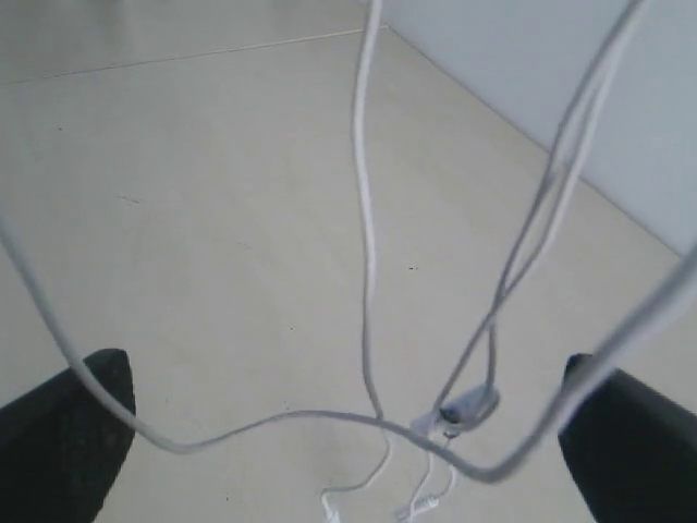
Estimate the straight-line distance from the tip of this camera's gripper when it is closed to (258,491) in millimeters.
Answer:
243

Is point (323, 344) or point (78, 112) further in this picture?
point (78, 112)

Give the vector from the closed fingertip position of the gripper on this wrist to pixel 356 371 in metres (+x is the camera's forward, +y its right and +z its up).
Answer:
(0.273, 0.008, -0.064)

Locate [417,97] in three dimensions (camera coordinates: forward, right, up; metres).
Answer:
(0.713, 0.094, 0.190)

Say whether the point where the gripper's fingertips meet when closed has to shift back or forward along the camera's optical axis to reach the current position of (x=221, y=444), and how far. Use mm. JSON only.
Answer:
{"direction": "forward", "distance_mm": 225}

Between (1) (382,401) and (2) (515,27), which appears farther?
(2) (515,27)

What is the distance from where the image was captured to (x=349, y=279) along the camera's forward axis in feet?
1.509

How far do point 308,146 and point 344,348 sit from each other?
0.278 meters

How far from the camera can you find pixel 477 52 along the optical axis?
70.0 centimetres

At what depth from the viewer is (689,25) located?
17.34 inches

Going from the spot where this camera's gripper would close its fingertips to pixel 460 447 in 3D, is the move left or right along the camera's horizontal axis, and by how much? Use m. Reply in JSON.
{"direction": "right", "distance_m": 0.075}

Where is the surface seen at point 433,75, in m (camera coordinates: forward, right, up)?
(0.761, 0.123, 0.233)

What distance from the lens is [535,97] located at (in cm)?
62.9

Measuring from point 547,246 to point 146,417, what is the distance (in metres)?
0.376

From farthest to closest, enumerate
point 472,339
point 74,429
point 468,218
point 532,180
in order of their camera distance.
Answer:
point 532,180 → point 468,218 → point 472,339 → point 74,429

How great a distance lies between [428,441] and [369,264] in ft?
0.555

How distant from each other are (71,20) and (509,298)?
2.411 feet

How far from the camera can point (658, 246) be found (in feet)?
1.722

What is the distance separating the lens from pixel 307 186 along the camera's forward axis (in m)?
0.552

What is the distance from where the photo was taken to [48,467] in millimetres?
88

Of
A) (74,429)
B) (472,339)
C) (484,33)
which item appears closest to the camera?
(74,429)

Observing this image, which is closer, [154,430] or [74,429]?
[74,429]

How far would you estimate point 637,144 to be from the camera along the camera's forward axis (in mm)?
525

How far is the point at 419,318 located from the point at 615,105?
0.302 meters

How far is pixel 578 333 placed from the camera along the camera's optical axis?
0.436 metres

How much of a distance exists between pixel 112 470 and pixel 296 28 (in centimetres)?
82.3

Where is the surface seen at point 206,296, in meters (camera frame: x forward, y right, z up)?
(0.432, -0.113, -0.045)
